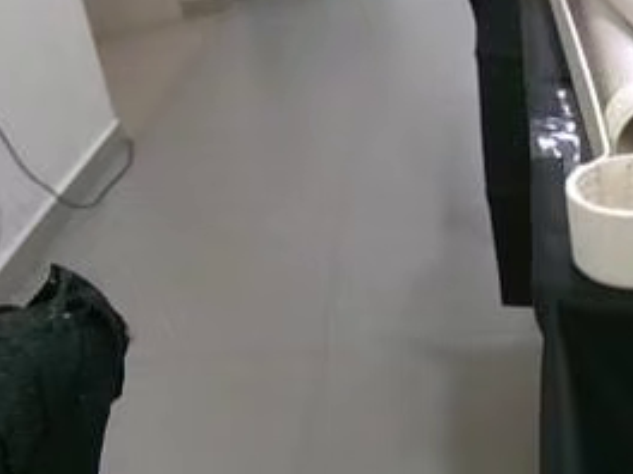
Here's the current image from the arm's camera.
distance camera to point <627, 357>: 382 millimetres
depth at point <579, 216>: 390 millimetres
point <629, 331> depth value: 381 millimetres
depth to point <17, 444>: 76 millimetres
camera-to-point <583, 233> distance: 389 millimetres
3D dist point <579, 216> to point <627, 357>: 59 millimetres
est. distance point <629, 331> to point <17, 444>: 339 millimetres
